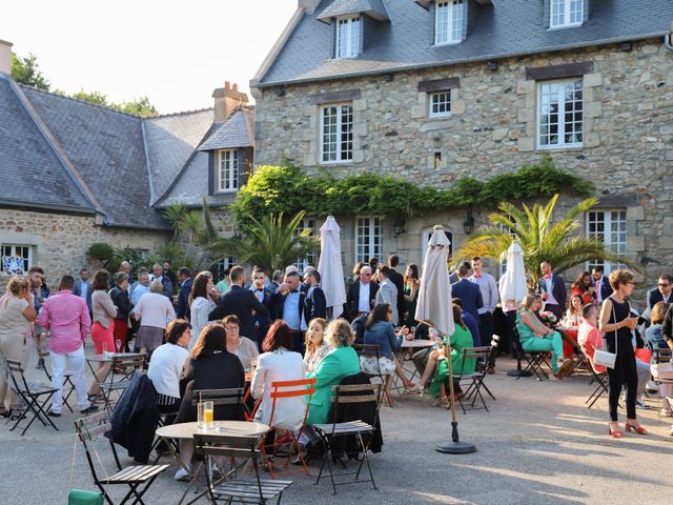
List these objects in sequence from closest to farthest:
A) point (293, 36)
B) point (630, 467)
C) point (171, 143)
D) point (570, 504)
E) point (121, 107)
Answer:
point (570, 504) < point (630, 467) < point (293, 36) < point (171, 143) < point (121, 107)

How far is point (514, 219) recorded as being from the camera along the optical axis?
55.6ft

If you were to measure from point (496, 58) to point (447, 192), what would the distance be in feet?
10.1

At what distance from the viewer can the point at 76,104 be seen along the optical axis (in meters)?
24.9

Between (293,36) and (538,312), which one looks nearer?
(538,312)

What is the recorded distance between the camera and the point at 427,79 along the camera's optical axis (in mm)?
17766

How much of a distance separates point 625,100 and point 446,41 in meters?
4.46

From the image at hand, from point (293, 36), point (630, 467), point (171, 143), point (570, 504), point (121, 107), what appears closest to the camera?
point (570, 504)

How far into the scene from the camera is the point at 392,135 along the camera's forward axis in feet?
59.5

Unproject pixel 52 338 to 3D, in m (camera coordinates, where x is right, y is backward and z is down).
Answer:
(-3.32, -8.98, 1.00)

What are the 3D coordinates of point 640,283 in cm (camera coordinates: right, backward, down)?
(605, -1527, 62)

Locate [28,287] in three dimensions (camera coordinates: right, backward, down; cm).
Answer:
(-368, -919, 42)

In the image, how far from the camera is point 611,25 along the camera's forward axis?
15938mm

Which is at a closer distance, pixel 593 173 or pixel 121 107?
pixel 593 173

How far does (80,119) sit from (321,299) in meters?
16.2

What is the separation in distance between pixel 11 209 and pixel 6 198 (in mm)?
365

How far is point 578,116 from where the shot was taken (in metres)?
16.3

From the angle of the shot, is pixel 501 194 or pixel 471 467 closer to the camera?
pixel 471 467

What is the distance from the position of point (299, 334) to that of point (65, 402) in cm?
358

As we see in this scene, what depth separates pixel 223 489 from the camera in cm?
491

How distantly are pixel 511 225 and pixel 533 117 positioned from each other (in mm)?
2808

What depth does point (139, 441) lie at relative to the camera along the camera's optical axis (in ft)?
21.7

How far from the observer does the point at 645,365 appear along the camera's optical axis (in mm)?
9211
